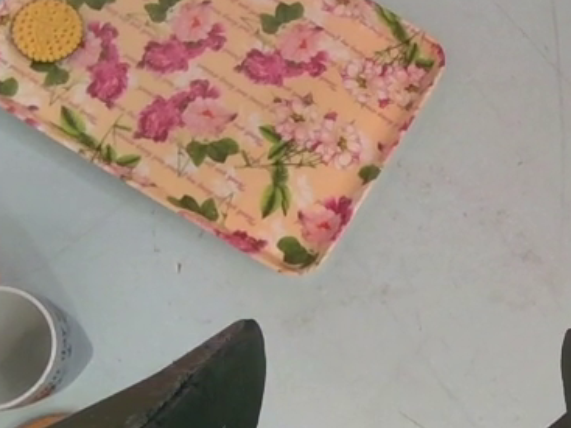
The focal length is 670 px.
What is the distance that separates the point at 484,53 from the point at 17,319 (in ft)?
1.245

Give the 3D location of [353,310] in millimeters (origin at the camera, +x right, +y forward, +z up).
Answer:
(50, 475, -69)

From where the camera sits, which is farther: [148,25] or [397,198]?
[148,25]

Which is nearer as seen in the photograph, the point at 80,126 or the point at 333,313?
the point at 333,313

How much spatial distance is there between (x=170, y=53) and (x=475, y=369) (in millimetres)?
323

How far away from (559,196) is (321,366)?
0.722 ft

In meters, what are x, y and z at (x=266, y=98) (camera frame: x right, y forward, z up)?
(-0.011, 0.516, 0.085)

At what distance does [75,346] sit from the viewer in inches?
17.04

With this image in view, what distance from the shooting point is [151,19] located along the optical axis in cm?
53.8

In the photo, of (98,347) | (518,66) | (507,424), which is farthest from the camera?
(518,66)

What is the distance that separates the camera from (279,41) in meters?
0.528

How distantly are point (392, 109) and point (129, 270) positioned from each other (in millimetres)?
223

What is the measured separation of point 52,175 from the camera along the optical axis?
517 millimetres

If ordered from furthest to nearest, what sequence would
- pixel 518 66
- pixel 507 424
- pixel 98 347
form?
pixel 518 66 → pixel 98 347 → pixel 507 424

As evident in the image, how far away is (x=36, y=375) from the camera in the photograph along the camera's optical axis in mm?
474

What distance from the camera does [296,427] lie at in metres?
0.458

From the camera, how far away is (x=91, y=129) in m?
0.520

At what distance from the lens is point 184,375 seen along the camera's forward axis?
112 mm

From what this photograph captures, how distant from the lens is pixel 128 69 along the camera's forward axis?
20.83 inches

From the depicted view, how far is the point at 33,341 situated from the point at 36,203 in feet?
0.328

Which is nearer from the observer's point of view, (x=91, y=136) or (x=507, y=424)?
(x=507, y=424)

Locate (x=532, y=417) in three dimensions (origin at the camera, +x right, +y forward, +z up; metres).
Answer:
(0.175, 0.445, -0.145)

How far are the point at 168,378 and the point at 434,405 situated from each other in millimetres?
379
